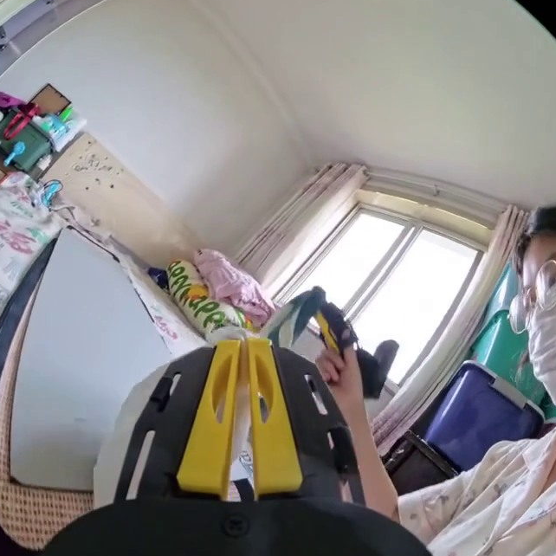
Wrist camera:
Estimate, in the real 3D scene, the distance from the surface at 407,297 to the surface at 80,372. Measure in feet.
=> 10.5 ft
How far is the surface at 149,154 away from the flat grey board near 74,361 in feet?
=> 10.7 ft
Estimate the distance between the camera and the surface at 407,297. Measure in feet.
=> 9.4 ft
Is the camera more than 1 ft away from the flat grey board near 74,361?
=> yep
I want to know how far the surface at 149,154 is from the camera. Measure in feet.
=> 9.3 ft
Need the farther of the surface at 79,391 and the surface at 326,284 from the camera.
=> the surface at 326,284
How far is the surface at 307,190 from me, looking through this camera in feet?
=> 13.6 ft
